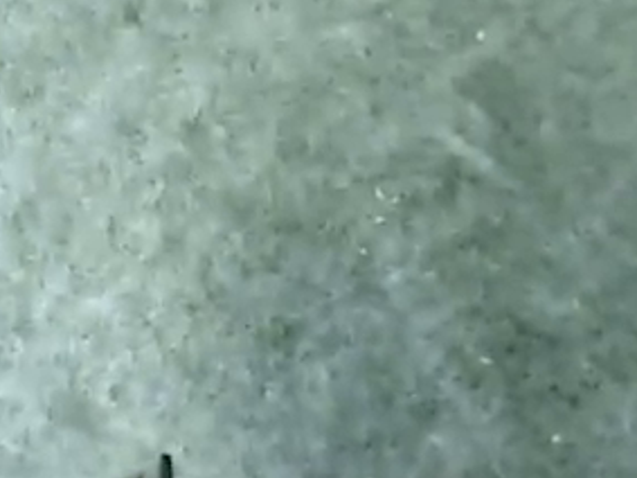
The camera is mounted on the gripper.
[INFO] the spot at pixel <327, 418> z-depth: 12.6 centimetres
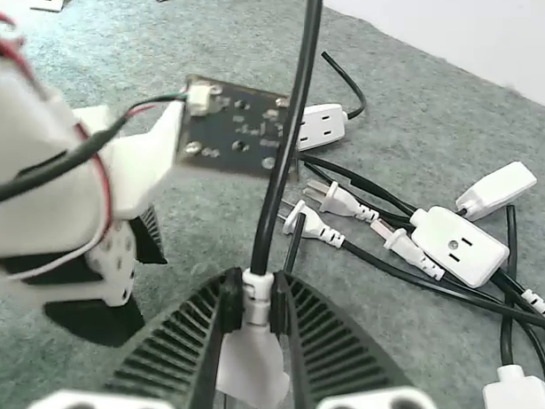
[INFO] the spot at pixel <414, 373> z-depth: 25.7 centimetres
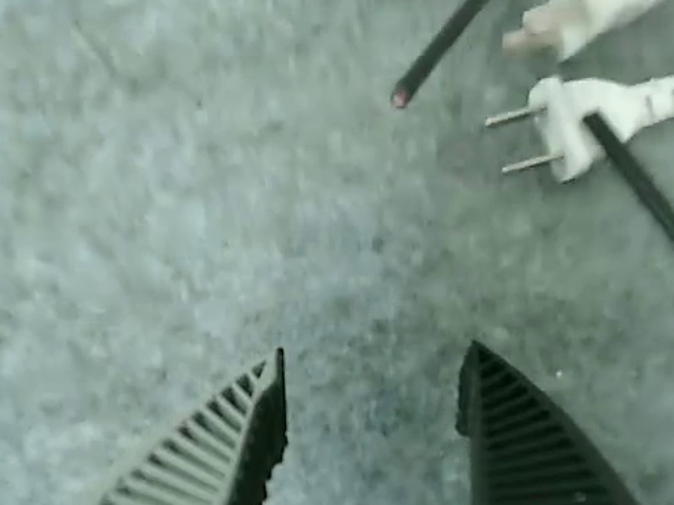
[INFO] the spot at pixel <16, 274> z-depth: 13.2 centimetres
